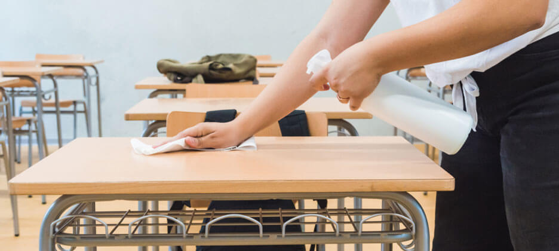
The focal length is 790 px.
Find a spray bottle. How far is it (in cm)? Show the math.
Location: (412, 109)
Opposite edges: (310, 59), (467, 137)
Apparent size = √((467 - 310)² + (137 - 59)²) = 175 px
Actual size ≈ 27.7 cm
Depth = focal length · actual size / apparent size = 790 · 27.7 / 175 = 125.0 cm
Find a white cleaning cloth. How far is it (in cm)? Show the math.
Location: (183, 146)
Opposite edges: (132, 147), (255, 145)
Apparent size = √((255 - 132)² + (147 - 145)²) = 123 px
Actual size ≈ 22.4 cm
Depth = focal length · actual size / apparent size = 790 · 22.4 / 123 = 143.9 cm
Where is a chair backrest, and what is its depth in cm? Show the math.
Location: (270, 130)
Opposite edges: (166, 122), (326, 125)
Apparent size = √((326 - 166)² + (125 - 122)²) = 160 px
Actual size ≈ 39.2 cm
Depth = focal length · actual size / apparent size = 790 · 39.2 / 160 = 193.6 cm
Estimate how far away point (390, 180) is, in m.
1.263
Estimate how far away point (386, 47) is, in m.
1.184
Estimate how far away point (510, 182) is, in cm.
119.8
